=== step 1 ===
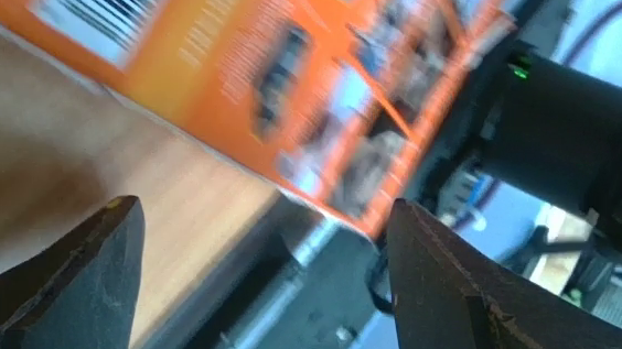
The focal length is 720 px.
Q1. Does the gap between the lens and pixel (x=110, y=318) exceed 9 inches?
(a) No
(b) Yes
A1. a

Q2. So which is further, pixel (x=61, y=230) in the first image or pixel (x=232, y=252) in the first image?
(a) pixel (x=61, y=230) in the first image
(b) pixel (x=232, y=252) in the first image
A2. b

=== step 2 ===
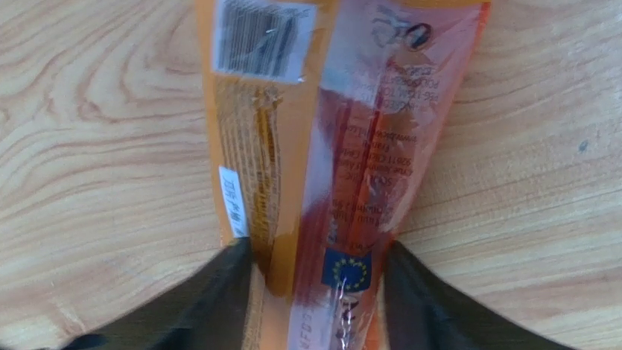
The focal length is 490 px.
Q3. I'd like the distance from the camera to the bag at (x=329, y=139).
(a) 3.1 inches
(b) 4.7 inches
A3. b

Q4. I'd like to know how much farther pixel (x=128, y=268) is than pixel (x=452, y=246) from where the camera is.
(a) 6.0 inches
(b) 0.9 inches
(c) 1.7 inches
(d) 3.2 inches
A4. c

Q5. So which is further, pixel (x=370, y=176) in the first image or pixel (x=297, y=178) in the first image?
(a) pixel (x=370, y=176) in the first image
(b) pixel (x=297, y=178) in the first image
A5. a

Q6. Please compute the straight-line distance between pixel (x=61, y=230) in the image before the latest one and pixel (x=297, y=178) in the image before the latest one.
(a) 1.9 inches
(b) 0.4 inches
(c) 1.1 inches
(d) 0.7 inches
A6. a

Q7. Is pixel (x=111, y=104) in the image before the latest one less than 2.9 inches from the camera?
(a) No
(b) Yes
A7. a

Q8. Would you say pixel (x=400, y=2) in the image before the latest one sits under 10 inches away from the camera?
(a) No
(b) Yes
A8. b

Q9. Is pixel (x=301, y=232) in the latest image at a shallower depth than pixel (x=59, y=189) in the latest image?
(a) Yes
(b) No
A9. a

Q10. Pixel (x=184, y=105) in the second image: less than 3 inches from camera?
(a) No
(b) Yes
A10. a

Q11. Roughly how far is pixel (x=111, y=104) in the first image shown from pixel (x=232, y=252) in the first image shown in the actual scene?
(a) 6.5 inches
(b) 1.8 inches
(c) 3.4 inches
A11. c

